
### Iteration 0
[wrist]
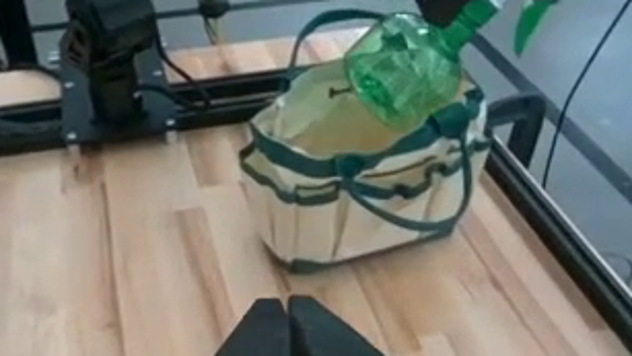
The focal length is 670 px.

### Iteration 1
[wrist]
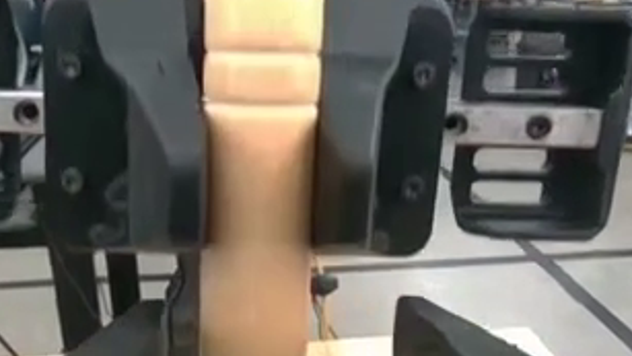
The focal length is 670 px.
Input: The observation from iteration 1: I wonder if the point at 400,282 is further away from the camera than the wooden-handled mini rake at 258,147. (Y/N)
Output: Y

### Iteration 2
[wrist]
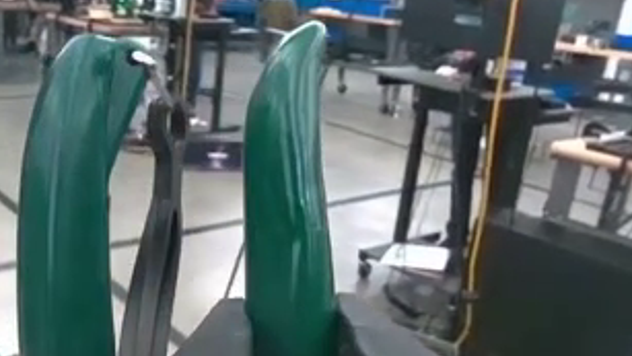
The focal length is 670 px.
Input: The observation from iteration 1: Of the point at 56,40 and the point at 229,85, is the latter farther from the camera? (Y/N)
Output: N
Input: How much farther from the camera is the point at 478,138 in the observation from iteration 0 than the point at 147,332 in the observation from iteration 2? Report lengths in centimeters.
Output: 47.3 cm

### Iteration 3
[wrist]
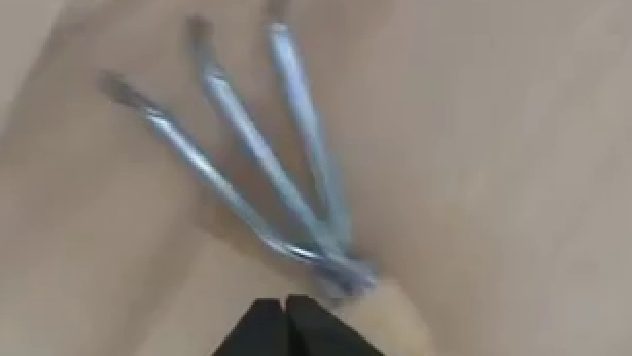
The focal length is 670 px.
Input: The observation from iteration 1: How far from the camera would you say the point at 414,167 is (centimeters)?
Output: Around 14.9 cm
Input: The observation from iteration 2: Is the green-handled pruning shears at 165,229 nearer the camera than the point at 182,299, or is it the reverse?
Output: The green-handled pruning shears at 165,229

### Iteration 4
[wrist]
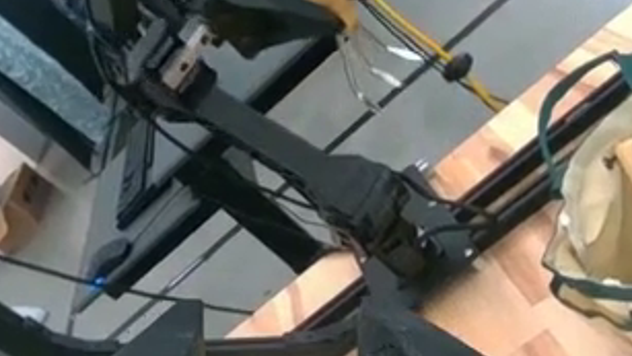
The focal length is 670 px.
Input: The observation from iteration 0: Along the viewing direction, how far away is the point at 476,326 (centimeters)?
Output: Around 55.9 cm
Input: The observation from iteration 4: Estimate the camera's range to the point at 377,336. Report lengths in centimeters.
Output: Around 9.7 cm
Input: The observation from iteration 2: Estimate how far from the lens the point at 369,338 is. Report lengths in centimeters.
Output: Around 8.8 cm
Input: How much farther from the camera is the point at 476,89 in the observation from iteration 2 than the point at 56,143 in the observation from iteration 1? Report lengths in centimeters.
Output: 244.4 cm
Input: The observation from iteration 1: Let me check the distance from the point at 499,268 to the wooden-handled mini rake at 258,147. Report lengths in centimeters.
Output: Around 302.4 cm
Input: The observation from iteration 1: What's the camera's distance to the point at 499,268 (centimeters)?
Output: Around 298.6 cm
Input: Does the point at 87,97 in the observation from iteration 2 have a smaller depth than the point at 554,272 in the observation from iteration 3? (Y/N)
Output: Y
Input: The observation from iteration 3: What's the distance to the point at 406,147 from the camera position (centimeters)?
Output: Around 14.8 cm
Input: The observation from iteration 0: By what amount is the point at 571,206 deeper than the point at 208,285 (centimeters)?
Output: Around 145.9 cm
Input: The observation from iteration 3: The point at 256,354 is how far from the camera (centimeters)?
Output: Around 8.0 cm
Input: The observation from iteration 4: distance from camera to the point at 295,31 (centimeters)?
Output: Around 37.7 cm
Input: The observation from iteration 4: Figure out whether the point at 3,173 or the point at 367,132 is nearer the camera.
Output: The point at 367,132
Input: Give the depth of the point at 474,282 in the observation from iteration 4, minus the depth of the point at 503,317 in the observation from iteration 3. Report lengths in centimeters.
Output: 57.0 cm
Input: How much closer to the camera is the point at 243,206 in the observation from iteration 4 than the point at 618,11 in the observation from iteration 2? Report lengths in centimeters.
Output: 331.1 cm
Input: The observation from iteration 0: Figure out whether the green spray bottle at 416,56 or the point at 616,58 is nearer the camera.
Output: The green spray bottle at 416,56
